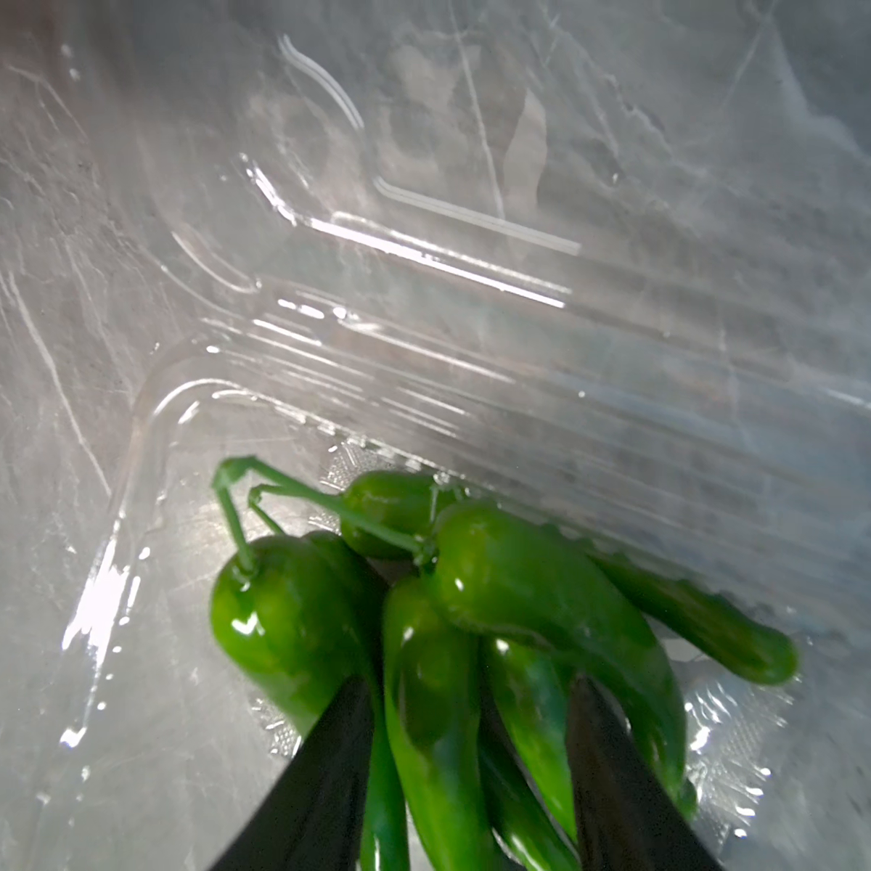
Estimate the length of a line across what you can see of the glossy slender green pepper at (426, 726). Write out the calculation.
True size ~ 1.9 cm
Opposite edges: (388, 731), (479, 720)
Size in pixels = sqrt((479 - 388)**2 + (731 - 720)**2) = 92 px
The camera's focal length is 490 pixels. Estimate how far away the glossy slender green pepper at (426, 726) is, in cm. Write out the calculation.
Distance from the camera = focal length * true size / size in pixels = 490 * 1.9 / 92 = 10.1 cm
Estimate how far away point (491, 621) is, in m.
0.10
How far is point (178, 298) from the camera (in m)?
0.15
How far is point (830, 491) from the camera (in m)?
0.12
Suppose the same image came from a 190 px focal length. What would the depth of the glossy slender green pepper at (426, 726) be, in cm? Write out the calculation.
Distance from the camera = focal length * true size / size in pixels = 190 * 1.9 / 92 = 3.9 cm
